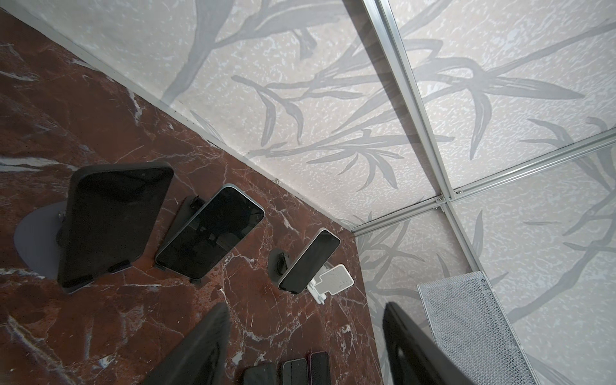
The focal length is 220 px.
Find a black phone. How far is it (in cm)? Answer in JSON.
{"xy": [229, 215], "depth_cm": 28.8}
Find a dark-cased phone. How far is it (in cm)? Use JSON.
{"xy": [296, 366], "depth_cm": 41.8}
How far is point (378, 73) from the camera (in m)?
0.433
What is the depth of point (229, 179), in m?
0.474
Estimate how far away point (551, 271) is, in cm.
58.4
